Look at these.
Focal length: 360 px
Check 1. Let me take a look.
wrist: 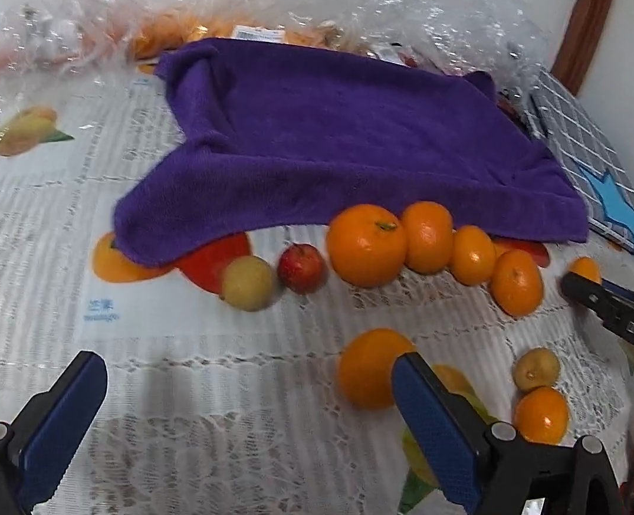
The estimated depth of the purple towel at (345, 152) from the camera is 263mm.
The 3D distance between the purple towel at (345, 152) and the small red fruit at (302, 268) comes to 129mm.
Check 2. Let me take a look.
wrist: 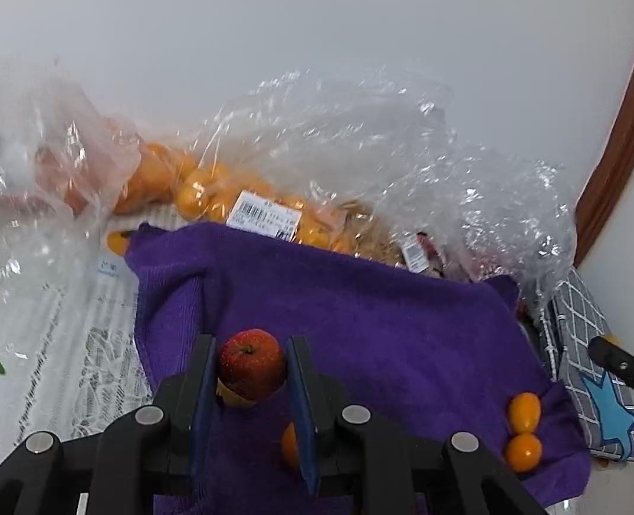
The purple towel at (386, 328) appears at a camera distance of 296mm.
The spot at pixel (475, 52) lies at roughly 381mm from the camera.
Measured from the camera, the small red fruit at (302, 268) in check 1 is 168mm away.
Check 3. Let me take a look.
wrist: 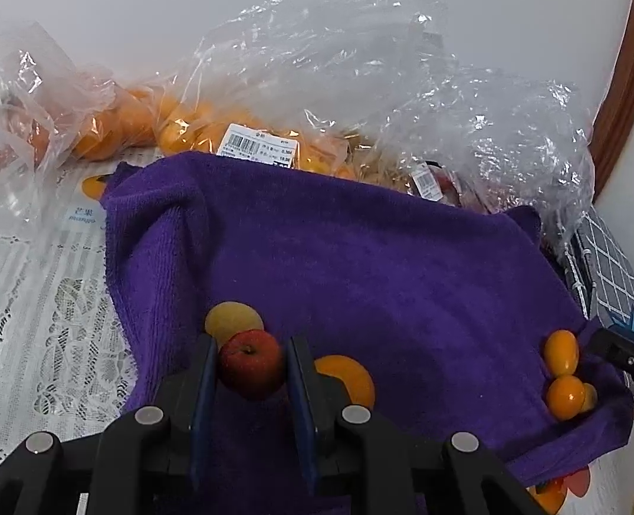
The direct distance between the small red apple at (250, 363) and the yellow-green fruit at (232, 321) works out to 40mm.
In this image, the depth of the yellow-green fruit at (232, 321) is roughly 145mm.
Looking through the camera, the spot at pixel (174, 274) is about 139mm away.
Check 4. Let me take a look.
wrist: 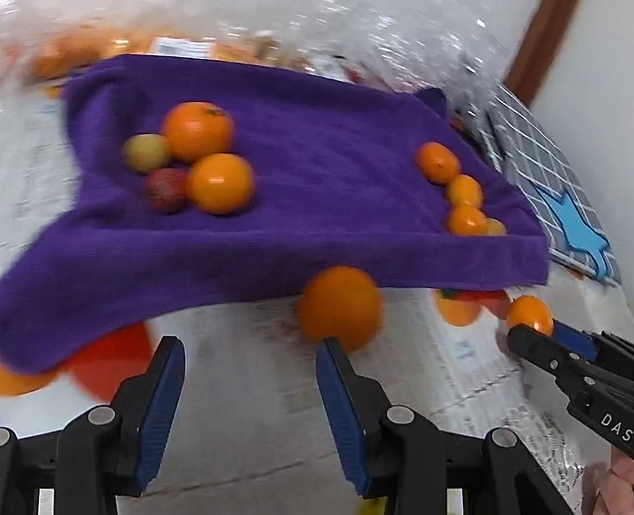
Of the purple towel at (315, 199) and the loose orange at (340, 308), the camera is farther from the purple towel.
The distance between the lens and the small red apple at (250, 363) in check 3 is 108mm.
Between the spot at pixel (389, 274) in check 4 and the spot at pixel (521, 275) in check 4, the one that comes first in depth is the spot at pixel (389, 274) in check 4.
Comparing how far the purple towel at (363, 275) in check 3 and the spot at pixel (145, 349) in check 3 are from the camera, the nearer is the spot at pixel (145, 349) in check 3.
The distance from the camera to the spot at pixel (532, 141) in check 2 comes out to 486mm.
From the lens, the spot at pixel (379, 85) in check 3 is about 326mm away.
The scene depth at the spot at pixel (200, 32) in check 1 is 337mm.
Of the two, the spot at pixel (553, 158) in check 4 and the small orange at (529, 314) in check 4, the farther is the spot at pixel (553, 158) in check 4.
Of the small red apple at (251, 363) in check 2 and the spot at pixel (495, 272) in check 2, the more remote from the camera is the spot at pixel (495, 272) in check 2.
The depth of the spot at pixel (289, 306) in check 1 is 172mm.
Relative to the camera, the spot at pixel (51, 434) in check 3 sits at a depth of 57mm.
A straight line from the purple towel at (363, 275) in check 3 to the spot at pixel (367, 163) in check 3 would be 121mm long.
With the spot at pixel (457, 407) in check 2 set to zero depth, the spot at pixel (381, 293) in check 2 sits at 57mm.
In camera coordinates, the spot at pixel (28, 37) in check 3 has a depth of 147mm.
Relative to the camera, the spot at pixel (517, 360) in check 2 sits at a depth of 316mm.
